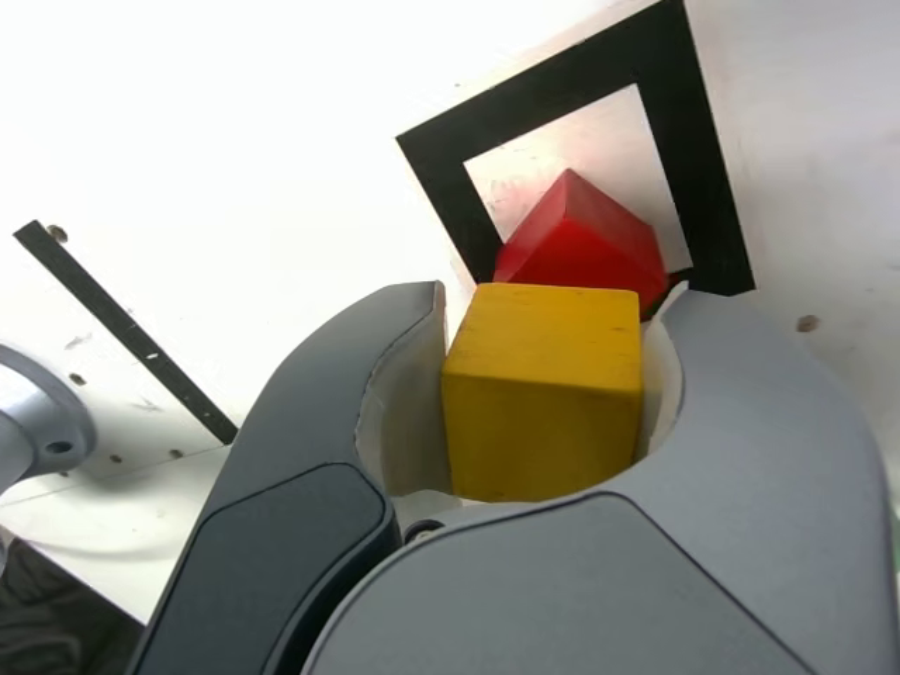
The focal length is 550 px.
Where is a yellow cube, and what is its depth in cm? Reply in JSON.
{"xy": [529, 428], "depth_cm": 10.8}
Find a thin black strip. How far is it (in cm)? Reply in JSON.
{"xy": [33, 235], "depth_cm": 25.1}
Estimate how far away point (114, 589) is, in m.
0.49
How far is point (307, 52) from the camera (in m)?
0.18
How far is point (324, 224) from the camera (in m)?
0.22
